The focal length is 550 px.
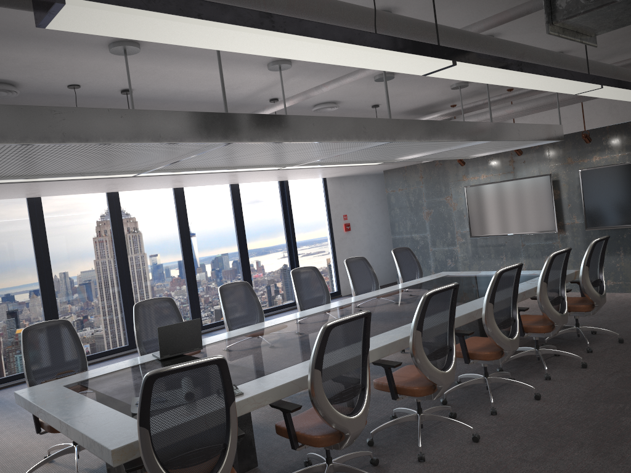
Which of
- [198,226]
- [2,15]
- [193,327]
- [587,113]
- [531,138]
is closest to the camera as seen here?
[2,15]

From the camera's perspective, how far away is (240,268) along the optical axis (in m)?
10.1

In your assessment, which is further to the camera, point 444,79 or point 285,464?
point 444,79

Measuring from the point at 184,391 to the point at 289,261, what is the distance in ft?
27.1

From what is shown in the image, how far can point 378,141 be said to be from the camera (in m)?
4.46

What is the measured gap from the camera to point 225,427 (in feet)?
9.08

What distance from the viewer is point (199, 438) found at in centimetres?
273

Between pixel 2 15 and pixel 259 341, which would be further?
pixel 259 341

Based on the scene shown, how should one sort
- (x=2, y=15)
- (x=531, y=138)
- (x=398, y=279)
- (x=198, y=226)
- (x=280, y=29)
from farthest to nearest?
(x=398, y=279) > (x=198, y=226) > (x=531, y=138) > (x=2, y=15) > (x=280, y=29)

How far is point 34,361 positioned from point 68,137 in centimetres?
243

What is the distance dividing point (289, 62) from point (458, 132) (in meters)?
1.82

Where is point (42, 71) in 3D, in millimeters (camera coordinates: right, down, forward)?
(-2433, -1467, 4864)

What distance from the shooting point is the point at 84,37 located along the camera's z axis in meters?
4.20

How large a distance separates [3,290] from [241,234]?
4.03 m

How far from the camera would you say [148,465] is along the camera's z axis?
257 centimetres

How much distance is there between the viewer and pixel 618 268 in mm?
8319

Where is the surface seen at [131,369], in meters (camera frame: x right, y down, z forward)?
(-1.45, 1.05, 4.30)

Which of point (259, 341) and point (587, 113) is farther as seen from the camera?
point (587, 113)

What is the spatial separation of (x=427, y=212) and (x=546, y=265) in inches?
231

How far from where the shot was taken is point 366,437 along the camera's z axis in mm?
4243

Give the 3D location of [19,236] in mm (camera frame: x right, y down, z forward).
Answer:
(-4179, 4, 7714)

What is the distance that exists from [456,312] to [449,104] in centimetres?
538

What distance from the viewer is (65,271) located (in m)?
8.09
